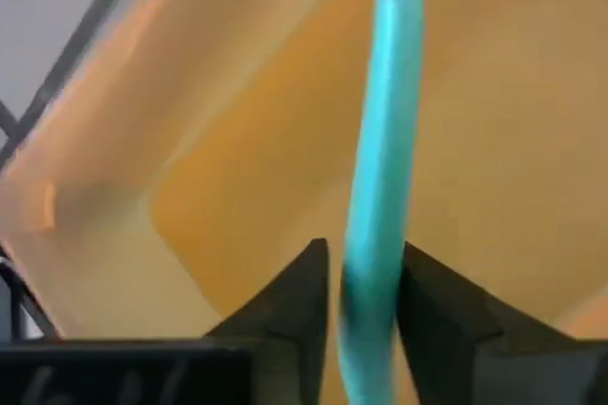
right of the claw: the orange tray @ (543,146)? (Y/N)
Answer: Y
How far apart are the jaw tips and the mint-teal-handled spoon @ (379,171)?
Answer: 3.2 cm from the fingertips.
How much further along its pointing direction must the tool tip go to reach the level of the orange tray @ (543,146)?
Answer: Roughly 4.8 cm ahead of the tips.
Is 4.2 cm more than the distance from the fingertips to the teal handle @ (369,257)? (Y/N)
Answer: Y
